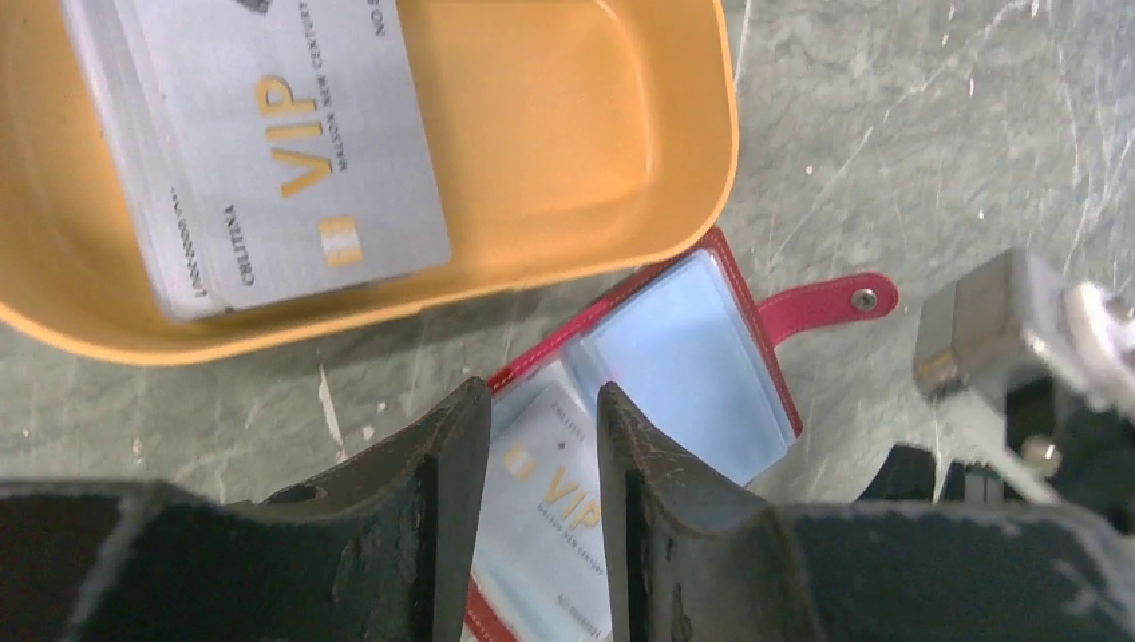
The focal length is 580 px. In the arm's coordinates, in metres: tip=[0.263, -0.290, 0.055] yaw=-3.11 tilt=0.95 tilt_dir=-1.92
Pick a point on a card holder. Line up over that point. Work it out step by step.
Card holder: at (675, 337)
Going straight down, the gripper lands at: (480, 372)
Offset right in the image ≈ 0.075 m
Offset up in the image ≈ 0.011 m
Image right, in the arm's axes = (cos(yaw), sin(yaw)) = (cos(-3.11), sin(-3.11)) = (-1.000, -0.032)
Image up, in the arm's axes = (-sin(yaw), cos(yaw)) = (0.032, -1.000)
Move = offset right · image right + offset up · image up = 0.075 · (-1.000, -0.032) + 0.011 · (0.032, -1.000) = (-0.075, -0.013) m
Goal = tip + move = (0.263, -0.290) + (-0.075, -0.013) = (0.188, -0.303) m
Length of the move = √((-0.075)² + (-0.013)²) = 0.076 m
Already lined up (within 0.02 m)? 0.076 ≥ 0.02, so no
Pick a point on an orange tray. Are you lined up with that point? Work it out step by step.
Orange tray: at (577, 99)
Going straight down, the gripper lands at: (480, 372)
Offset right in the image ≈ 0.031 m
Offset up in the image ≈ 0.092 m
Image right, in the arm's axes = (cos(yaw), sin(yaw)) = (cos(-3.11), sin(-3.11)) = (-1.000, -0.032)
Image up, in the arm's axes = (-sin(yaw), cos(yaw)) = (0.032, -1.000)
Move = offset right · image right + offset up · image up = 0.031 · (-1.000, -0.032) + 0.092 · (0.032, -1.000) = (-0.028, -0.093) m
Goal = tip + move = (0.263, -0.290) + (-0.028, -0.093) = (0.235, -0.383) m
Length of the move = √((-0.028)² + (-0.093)²) = 0.097 m
Lined up (within 0.02 m)? 0.097 ≥ 0.02, so no
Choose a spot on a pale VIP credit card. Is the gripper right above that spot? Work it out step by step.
Pale VIP credit card: at (253, 92)
Going straight down, the gripper lands at: (480, 372)
Offset right in the image ≈ -0.066 m
Offset up in the image ≈ 0.070 m
Image right, in the arm's axes = (cos(yaw), sin(yaw)) = (cos(-3.11), sin(-3.11)) = (-1.000, -0.032)
Image up, in the arm's axes = (-sin(yaw), cos(yaw)) = (0.032, -1.000)
Move = offset right · image right + offset up · image up = -0.066 · (-1.000, -0.032) + 0.070 · (0.032, -1.000) = (0.068, -0.068) m
Goal = tip + move = (0.263, -0.290) + (0.068, -0.068) = (0.331, -0.358) m
Length of the move = √(0.068² + (-0.068)²) = 0.096 m
Lined up (within 0.02 m)? 0.096 ≥ 0.02, so no
